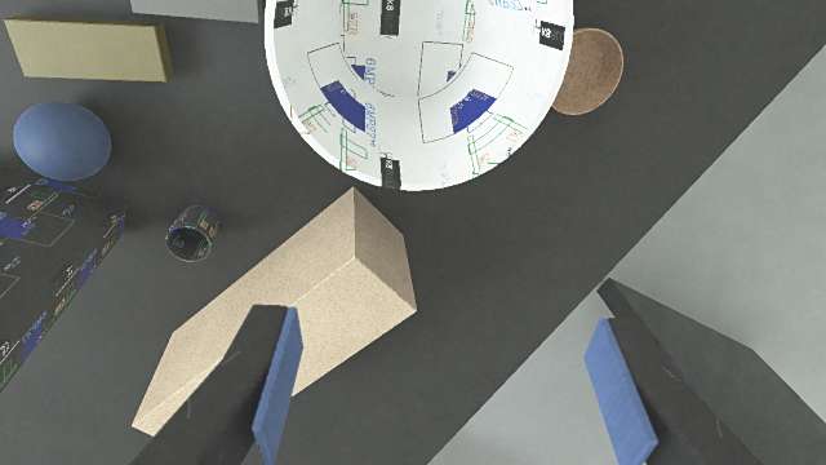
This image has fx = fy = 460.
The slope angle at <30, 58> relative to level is 0 degrees.
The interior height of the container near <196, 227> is 3 cm.
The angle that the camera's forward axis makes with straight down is 33 degrees.
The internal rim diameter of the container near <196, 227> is 3 cm.
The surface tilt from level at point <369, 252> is 90 degrees.
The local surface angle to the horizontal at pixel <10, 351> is 90 degrees.
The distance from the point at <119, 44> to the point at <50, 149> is 8 cm.
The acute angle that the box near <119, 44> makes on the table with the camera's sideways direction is 4 degrees.
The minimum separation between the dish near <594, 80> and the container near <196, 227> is 29 cm.
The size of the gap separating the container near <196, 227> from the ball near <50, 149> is 6 cm.
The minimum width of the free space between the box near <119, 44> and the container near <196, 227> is 11 cm.
